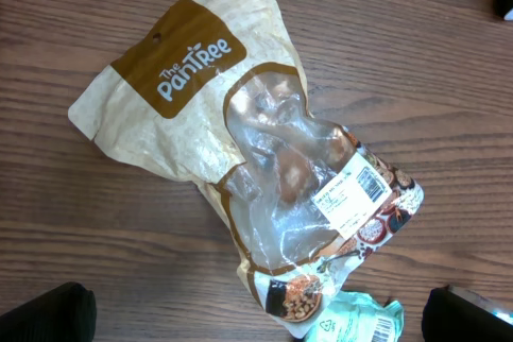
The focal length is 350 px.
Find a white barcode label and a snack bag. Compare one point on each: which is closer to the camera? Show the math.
White barcode label: at (351, 198), depth: about 23.3 cm
Snack bag: at (192, 110), depth: about 19.9 cm
Compare the depths: 19.9 < 23.3
Closer: snack bag
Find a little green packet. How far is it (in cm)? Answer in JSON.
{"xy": [353, 336], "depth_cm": 25.8}
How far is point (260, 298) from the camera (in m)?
0.22
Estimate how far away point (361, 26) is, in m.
0.26
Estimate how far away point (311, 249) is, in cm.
23.1
